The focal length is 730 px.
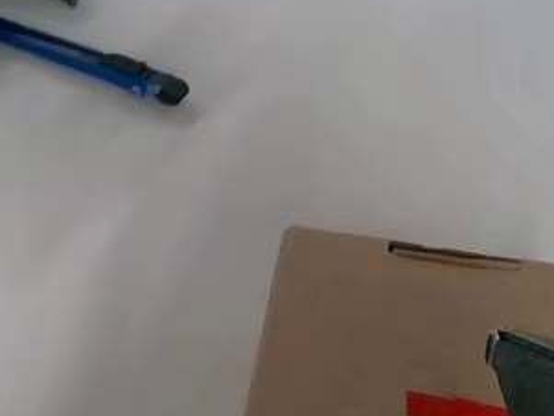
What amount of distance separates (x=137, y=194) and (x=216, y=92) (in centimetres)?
6.8

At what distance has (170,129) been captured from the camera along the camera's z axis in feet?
0.99

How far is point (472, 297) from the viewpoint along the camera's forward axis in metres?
0.18

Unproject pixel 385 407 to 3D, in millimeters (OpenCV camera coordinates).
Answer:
(23, 43, 156)

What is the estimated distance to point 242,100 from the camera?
31.8 cm

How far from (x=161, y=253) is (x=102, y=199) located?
3.6 cm

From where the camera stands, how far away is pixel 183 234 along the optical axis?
0.26 m

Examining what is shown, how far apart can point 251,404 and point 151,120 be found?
0.573 ft

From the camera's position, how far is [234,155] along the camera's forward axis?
29.4cm

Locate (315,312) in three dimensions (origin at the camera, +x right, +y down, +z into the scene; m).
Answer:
(0.009, 0.025, 0.175)

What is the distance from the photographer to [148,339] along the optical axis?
231 mm

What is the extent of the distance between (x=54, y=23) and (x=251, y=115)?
0.12 m

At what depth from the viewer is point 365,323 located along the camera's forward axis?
173mm

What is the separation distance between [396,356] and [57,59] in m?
0.23

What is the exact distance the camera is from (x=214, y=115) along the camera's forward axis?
0.31 m

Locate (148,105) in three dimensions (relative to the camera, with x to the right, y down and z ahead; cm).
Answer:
(-5.5, -4.3, 31.3)

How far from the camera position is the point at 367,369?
16.3 centimetres
